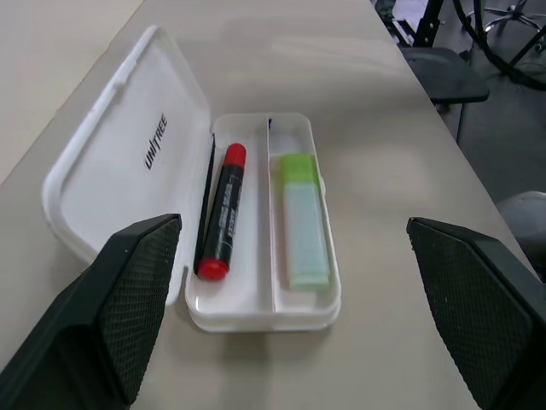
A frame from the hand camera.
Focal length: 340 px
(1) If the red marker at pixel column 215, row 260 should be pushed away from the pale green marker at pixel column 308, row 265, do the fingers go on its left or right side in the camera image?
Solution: right
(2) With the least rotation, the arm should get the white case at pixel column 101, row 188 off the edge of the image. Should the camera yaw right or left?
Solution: right
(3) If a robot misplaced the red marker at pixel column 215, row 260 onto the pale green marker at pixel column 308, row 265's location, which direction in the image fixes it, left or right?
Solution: left
